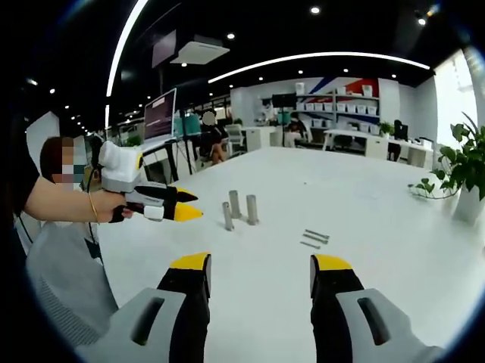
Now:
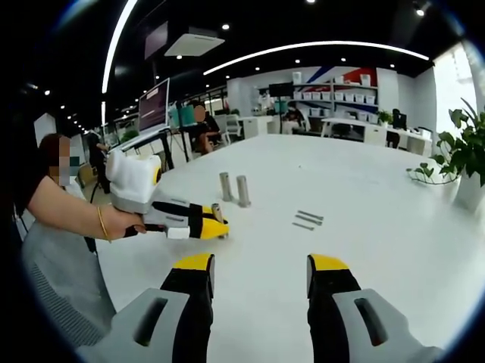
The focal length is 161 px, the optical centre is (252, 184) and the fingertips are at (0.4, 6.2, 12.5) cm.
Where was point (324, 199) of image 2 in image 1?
[329, 217]
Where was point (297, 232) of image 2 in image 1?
[304, 251]
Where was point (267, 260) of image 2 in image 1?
[275, 277]
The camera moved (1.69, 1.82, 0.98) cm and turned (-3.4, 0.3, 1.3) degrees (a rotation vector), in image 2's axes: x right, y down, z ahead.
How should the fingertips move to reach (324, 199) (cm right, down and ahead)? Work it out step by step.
Same point in image 1: (329, 217)
Lens distortion: small
Corrected for the turn = (329, 217) rotated by (3.4, -0.3, -1.3) degrees = (328, 205)
Parallax in y = 205 - 199 = 6 px, too small to triangulate
Depth ≈ 32.8 cm
Right of the camera ≈ 15.9 cm
Down from the camera ≈ 3.2 cm
Offset = (right, down, depth) - fingertips = (15.9, 3.2, 32.8) - (0.4, 6.2, 12.5) = (15.5, -3.0, 20.3) cm
Is that point where the fingertips would close? no
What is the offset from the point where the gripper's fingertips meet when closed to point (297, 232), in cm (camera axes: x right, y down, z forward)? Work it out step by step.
Same point in image 1: (304, 251)
Lens distortion: small
Corrected for the turn = (304, 251) rotated by (3.4, -0.3, -1.3) degrees = (303, 239)
Parallax in y = 239 - 232 = 7 px, too small to triangulate
Depth ≈ 24.9 cm
Right of the camera ≈ 7.4 cm
Down from the camera ≈ 7.9 cm
Offset = (right, down, depth) - fingertips = (7.4, 7.9, 24.9) - (0.4, 6.2, 12.5) = (7.0, 1.7, 12.4) cm
Is that point where the fingertips would close? no
